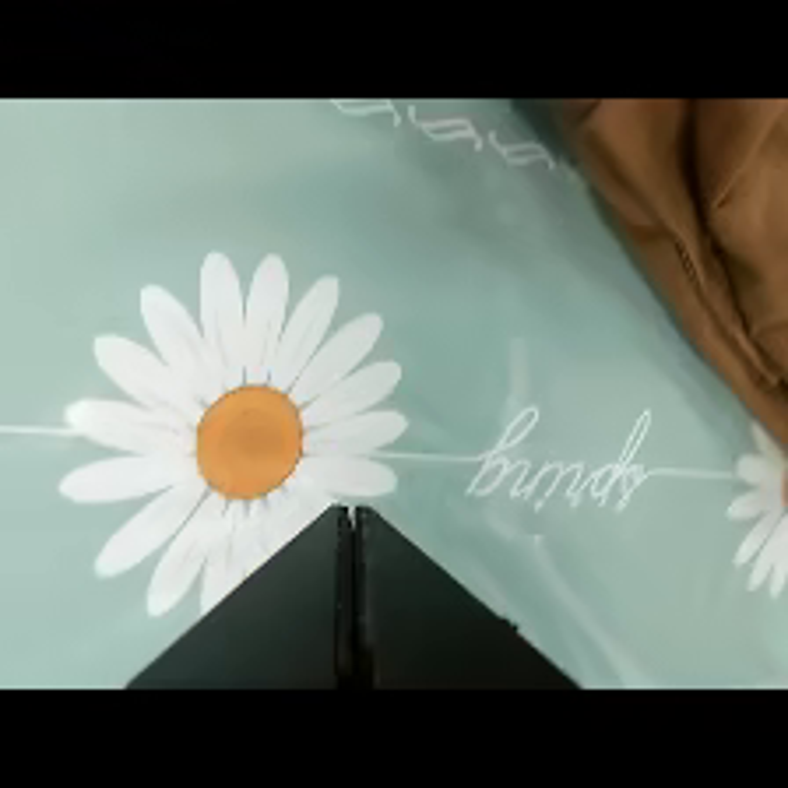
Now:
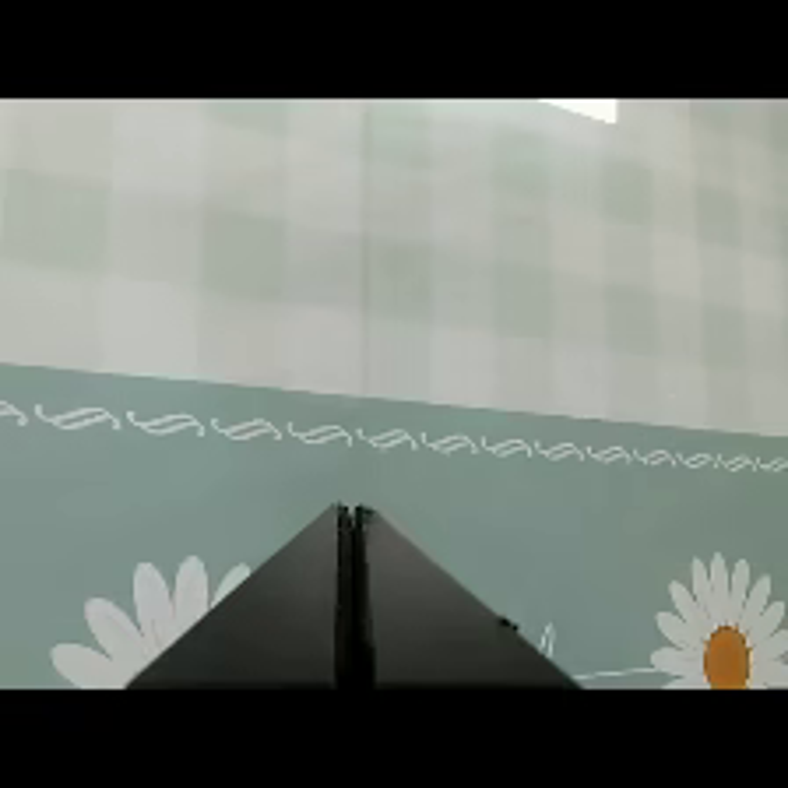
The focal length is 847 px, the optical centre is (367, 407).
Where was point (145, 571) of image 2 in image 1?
[217, 263]
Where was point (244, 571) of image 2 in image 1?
[332, 286]
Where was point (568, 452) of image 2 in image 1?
hidden
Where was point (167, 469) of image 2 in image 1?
[256, 139]
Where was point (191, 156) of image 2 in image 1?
out of view
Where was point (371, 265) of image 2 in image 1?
out of view
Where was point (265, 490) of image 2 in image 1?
[370, 191]
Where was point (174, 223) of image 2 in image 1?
out of view
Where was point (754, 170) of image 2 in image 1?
out of view
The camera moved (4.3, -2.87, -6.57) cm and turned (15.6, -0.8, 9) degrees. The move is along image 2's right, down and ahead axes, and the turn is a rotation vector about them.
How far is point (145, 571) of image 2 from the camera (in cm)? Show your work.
In image 1: (217, 263)
Lens distortion: small
Without the rotation = (217, 263) rotated by (-15.6, 0.8, -9) degrees = (228, 519)
Disparity in x = 228 - 145 = 83 px
Pixels from centre = 228 - 367 = -139 px
Depth = (focal length · move right - pixels from centre · move ahead) / disparity = (847 · 4.3 - (-139) · (-6.57)) / 83 = (3642.1 - 913.23) / 83 = 2728.87 / 83 = 32.9 cm
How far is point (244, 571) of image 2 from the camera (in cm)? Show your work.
In image 1: (332, 286)
Lens distortion: small
Without the rotation = (332, 286) rotated by (-15.6, 0.8, -9) degrees = (344, 523)
Disparity in x = 344 - 244 = 100 px
Pixels from centre = 344 - 367 = -23 px
Depth = (focal length · move right - pixels from centre · move ahead) / disparity = (847 · 4.3 - (-23) · (-6.57)) / 100 = (3642.1 - 151.11) / 100 = 3490.99 / 100 = 34.9 cm
